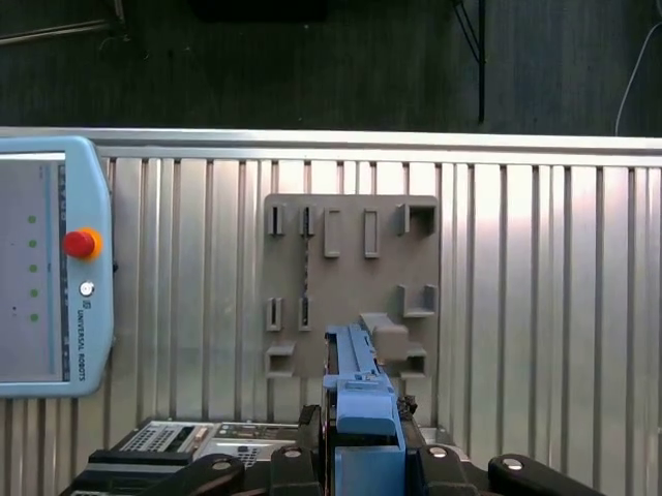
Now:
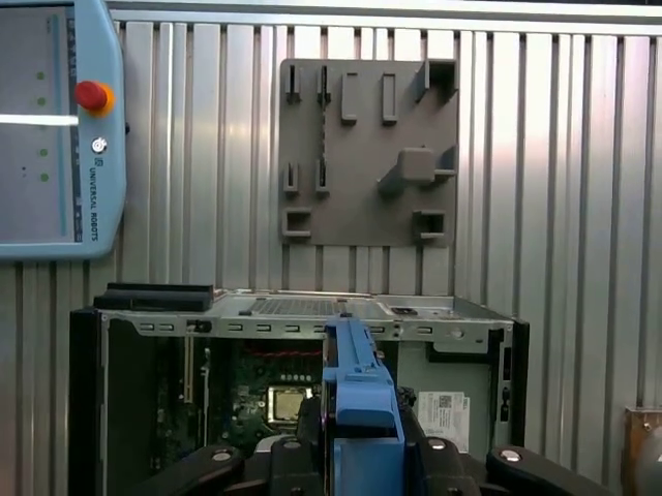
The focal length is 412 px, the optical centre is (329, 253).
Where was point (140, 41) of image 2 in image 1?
[129, 176]
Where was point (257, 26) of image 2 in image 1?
[242, 160]
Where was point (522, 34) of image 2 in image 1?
[503, 166]
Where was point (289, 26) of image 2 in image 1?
[273, 160]
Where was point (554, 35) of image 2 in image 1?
[534, 166]
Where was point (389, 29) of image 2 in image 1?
[371, 162]
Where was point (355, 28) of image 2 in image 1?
[338, 161]
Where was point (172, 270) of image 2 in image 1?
[159, 402]
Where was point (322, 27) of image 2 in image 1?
[305, 160]
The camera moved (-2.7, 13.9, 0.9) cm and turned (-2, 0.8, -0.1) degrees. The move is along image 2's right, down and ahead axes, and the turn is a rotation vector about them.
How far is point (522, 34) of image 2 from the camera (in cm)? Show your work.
Match in image 1: (503, 166)
Lens distortion: small
Without the rotation = (503, 166) rotated by (2, -0.8, 0.1) degrees = (498, 152)
Parallax in y = 152 - 34 = 118 px
Pixels from centre = 152 - 253 = -101 px
Depth = (focal length * move down - pixels from centre * move ahead) / parallax = (412 * 13.9 - (-101) * 0.9) / 118 = (5726.8 - (-90.9)) / 118 = 5817.7 / 118 = 49.3 cm
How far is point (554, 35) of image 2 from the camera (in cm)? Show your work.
Match in image 1: (534, 166)
Lens distortion: small
Without the rotation = (534, 166) rotated by (2, -0.8, 0.1) degrees = (529, 152)
Parallax in y = 152 - 35 = 117 px
Pixels from centre = 152 - 253 = -101 px
Depth = (focal length * move down - pixels from centre * move ahead) / parallax = (412 * 13.9 - (-101) * 0.9) / 117 = (5726.8 - (-90.9)) / 117 = 5817.7 / 117 = 49.7 cm
